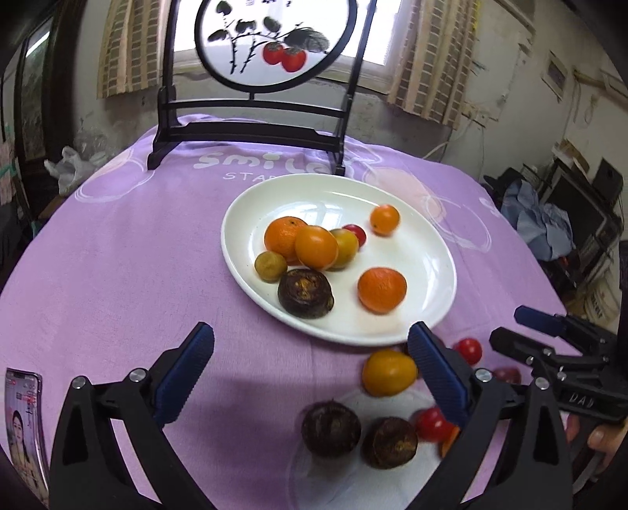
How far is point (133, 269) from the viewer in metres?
0.198

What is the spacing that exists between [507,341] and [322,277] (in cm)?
15.6

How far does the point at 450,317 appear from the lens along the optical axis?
0.763ft

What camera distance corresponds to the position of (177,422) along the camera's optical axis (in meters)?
0.122

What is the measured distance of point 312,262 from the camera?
199 mm

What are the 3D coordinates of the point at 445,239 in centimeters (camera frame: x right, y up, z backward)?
(20.7, 2.8, -32.9)

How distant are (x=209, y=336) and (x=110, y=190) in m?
0.347

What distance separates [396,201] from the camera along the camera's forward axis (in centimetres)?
32.6

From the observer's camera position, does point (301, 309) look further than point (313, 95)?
No

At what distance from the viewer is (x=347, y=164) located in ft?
1.494

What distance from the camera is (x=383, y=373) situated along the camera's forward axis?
0.151 m

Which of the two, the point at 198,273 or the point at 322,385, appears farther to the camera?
the point at 198,273

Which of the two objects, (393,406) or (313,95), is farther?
(313,95)

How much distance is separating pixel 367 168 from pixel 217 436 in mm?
471

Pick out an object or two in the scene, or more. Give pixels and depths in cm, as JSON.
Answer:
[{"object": "purple cloth", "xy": [118, 255], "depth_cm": 20.4}, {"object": "white plate", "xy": [440, 251], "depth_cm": 26.7}, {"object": "loose small orange", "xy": [385, 220], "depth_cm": 28.4}]

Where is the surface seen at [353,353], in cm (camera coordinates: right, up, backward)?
(3.6, -8.0, -18.9)

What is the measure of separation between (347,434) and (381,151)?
558 mm

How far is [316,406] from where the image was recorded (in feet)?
0.462
